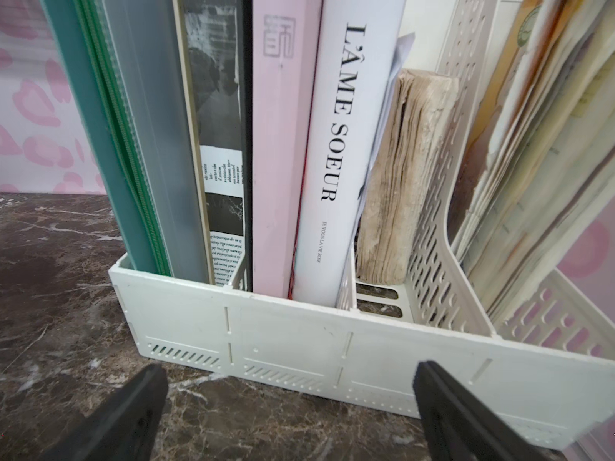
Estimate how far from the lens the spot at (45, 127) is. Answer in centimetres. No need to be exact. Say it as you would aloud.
Thirty-nine centimetres.
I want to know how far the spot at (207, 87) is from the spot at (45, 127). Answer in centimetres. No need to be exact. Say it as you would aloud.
Forty-four centimetres.
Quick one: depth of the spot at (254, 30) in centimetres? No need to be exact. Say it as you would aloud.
Ten centimetres.
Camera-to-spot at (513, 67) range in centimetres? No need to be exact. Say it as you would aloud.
Eighteen centimetres.
